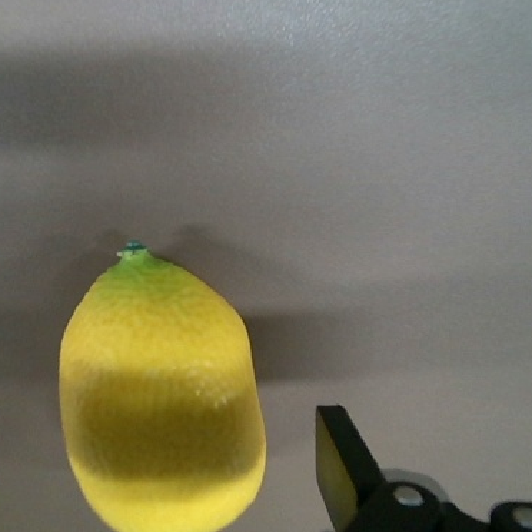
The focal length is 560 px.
How far is the lemon at (160, 405) from me, looking through this camera?
0.139 meters.
What horizontal-and-vertical displacement aligns the gripper with the lemon at (160, 405)?
0.003 meters right / 0.014 meters up.
